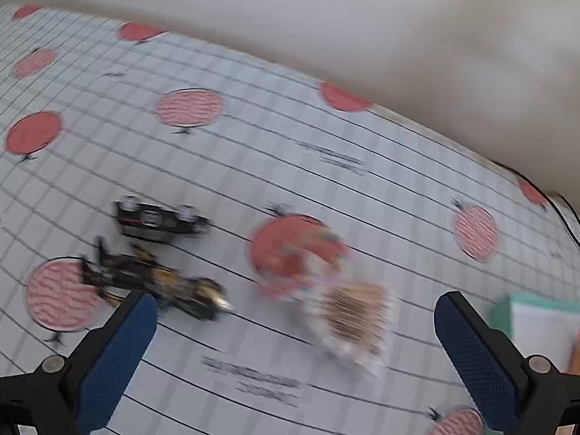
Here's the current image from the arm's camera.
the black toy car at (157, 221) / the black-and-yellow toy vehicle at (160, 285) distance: 4.7 centimeters.
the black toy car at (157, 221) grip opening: 2.8 centimeters.
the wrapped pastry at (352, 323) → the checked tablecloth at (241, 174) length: 15.8 centimeters.
